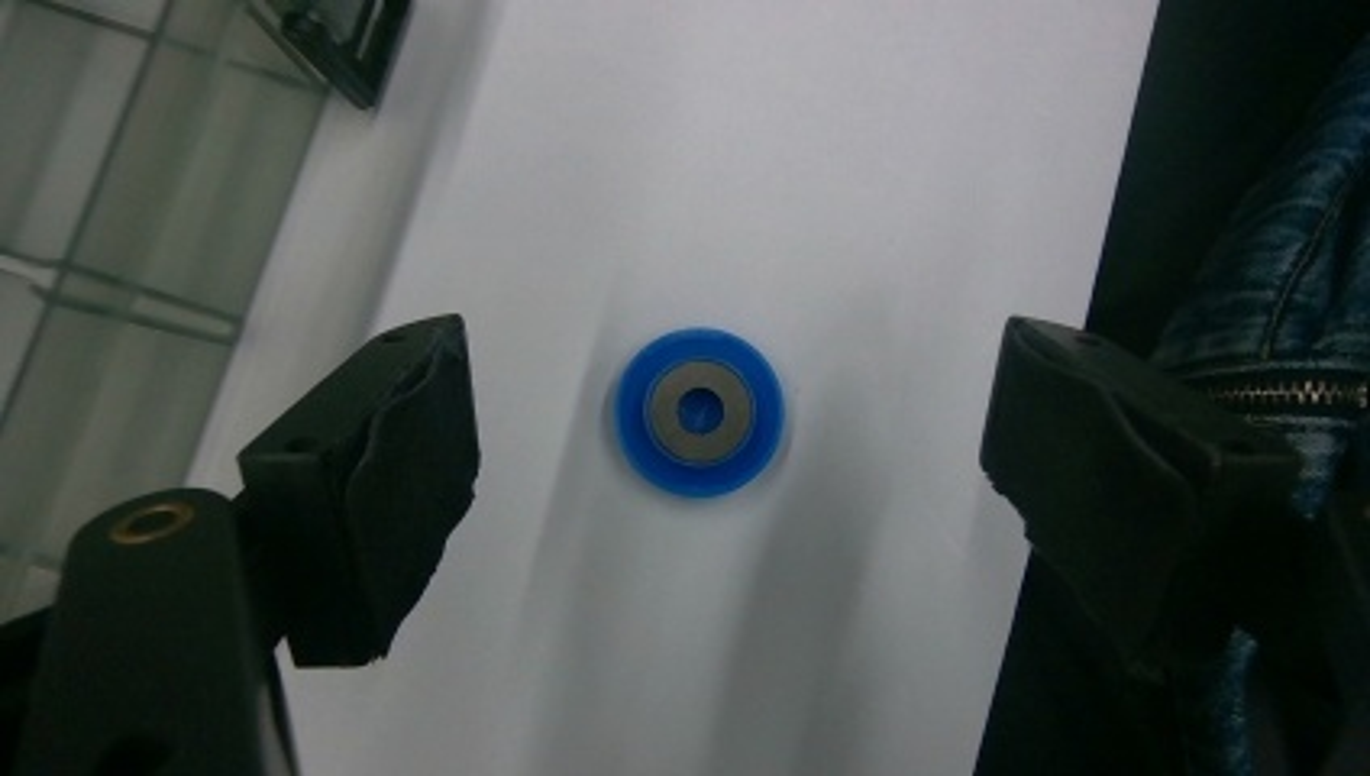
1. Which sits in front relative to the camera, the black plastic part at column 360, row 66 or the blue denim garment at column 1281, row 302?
black plastic part
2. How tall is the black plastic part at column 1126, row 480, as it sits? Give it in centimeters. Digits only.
6.4
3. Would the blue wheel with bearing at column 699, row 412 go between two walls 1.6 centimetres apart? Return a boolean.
False
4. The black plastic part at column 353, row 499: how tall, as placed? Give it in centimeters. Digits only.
5.8
